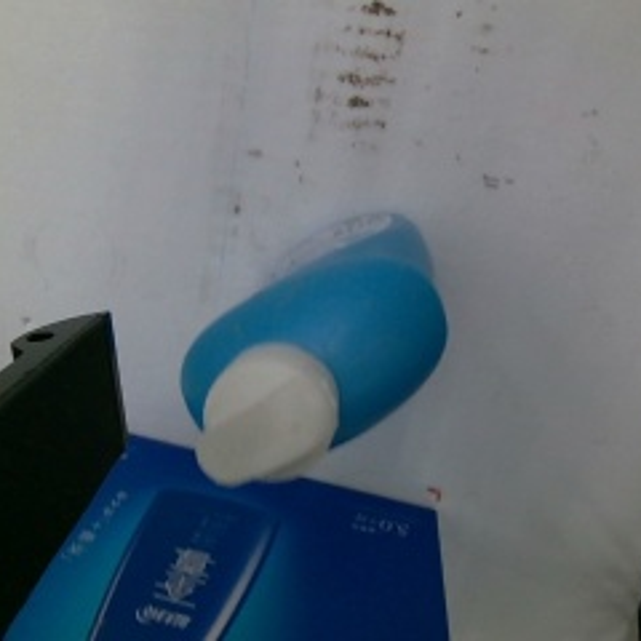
Looking at the white cap and the white sheet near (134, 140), the one further back is the white sheet.
The white cap measures 32 mm across.
The actual distance between the white cap near (271, 404) and the blue bottle near (319, 353) is close to 25 mm.
